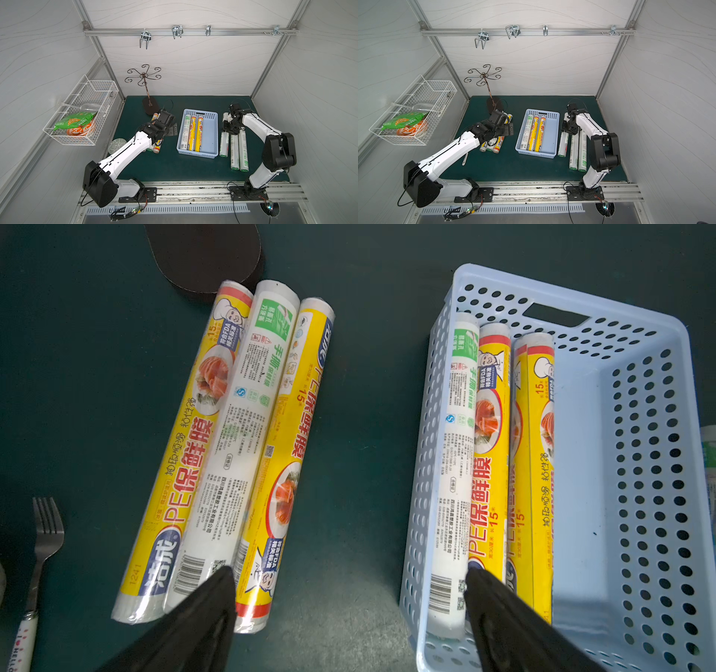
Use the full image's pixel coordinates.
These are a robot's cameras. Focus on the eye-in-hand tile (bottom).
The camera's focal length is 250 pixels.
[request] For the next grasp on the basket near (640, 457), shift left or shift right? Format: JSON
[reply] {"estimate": "right"}
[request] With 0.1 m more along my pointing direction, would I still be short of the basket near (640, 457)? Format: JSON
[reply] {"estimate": true}
